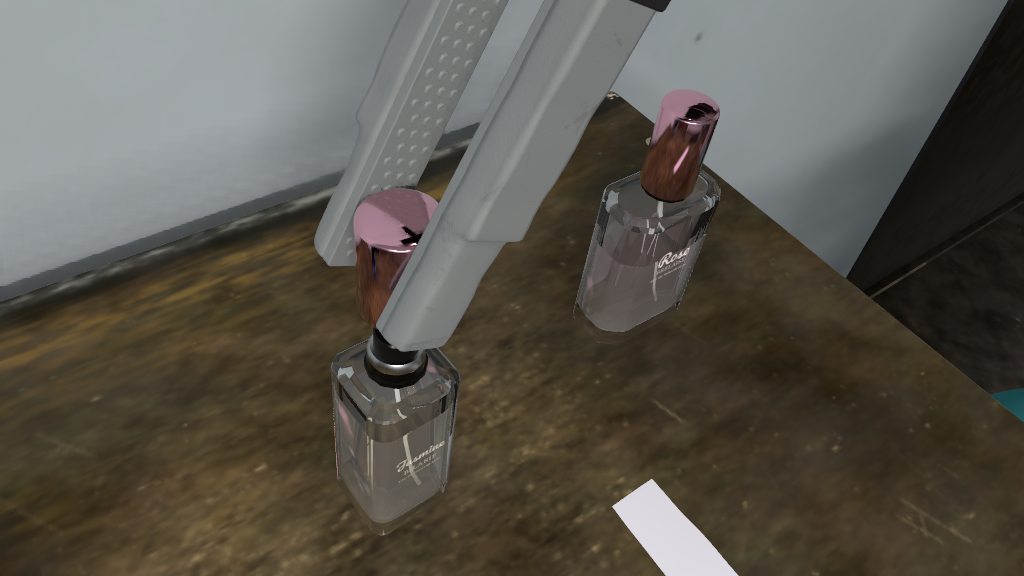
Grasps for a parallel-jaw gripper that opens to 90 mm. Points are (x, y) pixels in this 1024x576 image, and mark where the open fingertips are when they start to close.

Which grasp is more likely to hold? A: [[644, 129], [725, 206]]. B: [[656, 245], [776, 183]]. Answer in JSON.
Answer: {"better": "A", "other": "slips"}

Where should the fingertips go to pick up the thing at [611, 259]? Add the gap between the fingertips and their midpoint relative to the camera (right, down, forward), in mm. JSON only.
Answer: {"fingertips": [[617, 128], [729, 216]], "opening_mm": 60, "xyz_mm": [60, -44, 323]}

